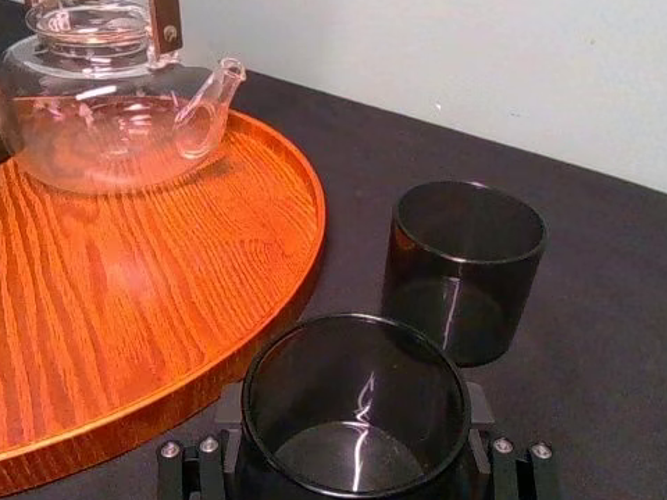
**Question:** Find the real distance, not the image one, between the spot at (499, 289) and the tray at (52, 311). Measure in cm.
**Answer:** I get 20.3 centimetres.

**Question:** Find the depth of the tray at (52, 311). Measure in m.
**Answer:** It's about 0.257 metres away.

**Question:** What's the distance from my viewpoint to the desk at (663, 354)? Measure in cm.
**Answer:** It's about 25.5 centimetres away.

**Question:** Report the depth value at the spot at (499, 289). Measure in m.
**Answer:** 0.222 metres or so.

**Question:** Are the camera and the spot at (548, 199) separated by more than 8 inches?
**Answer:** yes

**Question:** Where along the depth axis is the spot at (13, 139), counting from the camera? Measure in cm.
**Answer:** I'd say 32.4 centimetres.

